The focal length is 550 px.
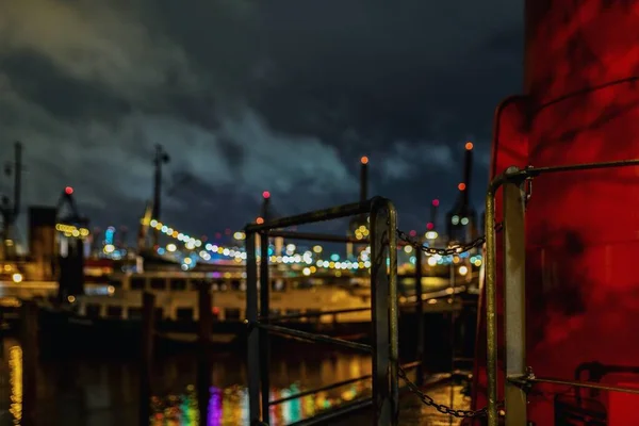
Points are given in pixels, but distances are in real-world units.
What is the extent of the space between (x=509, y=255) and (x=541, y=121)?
74.2 inches

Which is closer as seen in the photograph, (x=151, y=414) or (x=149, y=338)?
(x=151, y=414)

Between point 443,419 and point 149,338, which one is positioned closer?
point 443,419

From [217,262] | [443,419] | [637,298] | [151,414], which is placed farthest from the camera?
[217,262]

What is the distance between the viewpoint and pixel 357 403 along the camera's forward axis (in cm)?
369

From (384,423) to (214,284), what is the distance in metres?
23.6

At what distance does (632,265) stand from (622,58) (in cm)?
123

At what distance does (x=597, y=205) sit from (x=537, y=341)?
3.11 feet

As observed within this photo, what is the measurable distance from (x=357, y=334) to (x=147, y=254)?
15912mm

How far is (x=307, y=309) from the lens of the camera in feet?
75.2

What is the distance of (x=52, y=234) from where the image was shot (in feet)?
116

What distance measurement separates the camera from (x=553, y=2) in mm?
3748

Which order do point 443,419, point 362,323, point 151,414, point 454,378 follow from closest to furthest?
point 443,419, point 454,378, point 151,414, point 362,323

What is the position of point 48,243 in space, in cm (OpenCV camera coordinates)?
(-1727, 193, 3512)

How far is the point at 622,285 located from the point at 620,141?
850 mm

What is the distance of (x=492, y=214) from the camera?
2.41 m

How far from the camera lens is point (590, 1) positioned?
11.4 ft

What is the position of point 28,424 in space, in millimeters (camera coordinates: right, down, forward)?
(-5268, 3824, 9969)

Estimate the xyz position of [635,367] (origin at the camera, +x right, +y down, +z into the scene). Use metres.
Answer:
(1.75, 0.86, 3.05)

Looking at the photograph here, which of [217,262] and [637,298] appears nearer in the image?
[637,298]

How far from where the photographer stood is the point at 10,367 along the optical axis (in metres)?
15.8

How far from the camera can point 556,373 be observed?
343 centimetres

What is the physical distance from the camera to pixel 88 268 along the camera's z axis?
40.2 meters
